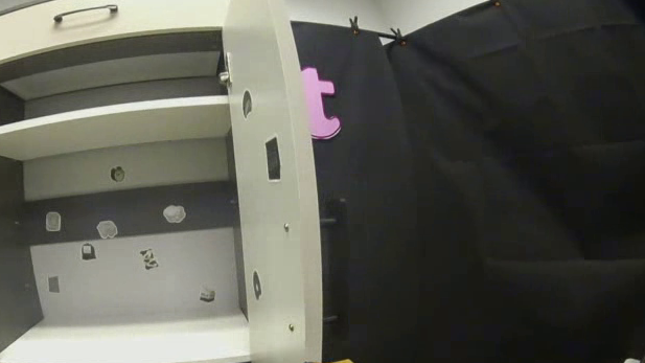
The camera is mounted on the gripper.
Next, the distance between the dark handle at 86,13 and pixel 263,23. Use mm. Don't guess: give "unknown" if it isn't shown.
Roughly 389 millimeters
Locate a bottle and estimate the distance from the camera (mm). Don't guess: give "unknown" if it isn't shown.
unknown
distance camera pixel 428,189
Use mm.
Roughly 1203 millimeters
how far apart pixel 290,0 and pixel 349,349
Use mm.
Roughly 1596 millimeters
